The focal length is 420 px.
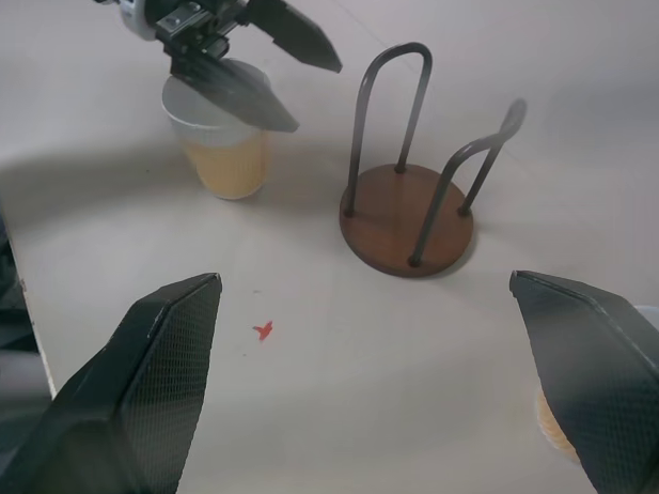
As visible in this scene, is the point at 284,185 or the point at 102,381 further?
the point at 284,185

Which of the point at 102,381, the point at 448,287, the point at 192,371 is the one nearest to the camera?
the point at 102,381

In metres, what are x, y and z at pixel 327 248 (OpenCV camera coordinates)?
(-0.001, 0.001, 0.318)

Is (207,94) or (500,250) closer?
(207,94)

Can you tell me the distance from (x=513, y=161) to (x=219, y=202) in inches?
10.08

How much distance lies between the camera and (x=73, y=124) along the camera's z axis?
381mm

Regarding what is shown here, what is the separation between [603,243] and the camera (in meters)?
0.332

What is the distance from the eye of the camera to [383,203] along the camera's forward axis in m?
0.335

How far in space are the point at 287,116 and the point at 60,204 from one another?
0.214 metres

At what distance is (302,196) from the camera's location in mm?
344

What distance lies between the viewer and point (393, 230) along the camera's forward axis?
32.2 centimetres

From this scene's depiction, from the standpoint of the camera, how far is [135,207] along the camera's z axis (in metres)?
0.334

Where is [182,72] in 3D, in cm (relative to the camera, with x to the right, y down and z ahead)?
(-8.6, -10.2, 24.4)

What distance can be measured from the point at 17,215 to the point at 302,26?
0.264m

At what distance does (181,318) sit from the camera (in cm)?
7.8

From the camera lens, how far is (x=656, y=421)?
0.202ft

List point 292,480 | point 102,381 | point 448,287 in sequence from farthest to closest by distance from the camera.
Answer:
point 448,287
point 292,480
point 102,381

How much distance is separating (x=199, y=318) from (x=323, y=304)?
0.209 m

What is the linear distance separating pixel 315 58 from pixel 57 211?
0.234m

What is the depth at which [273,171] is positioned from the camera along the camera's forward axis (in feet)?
1.167

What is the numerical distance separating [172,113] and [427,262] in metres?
0.206

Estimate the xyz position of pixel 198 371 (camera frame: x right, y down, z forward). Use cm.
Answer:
(-2.7, 2.5, 8.5)

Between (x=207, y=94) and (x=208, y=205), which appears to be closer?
(x=207, y=94)
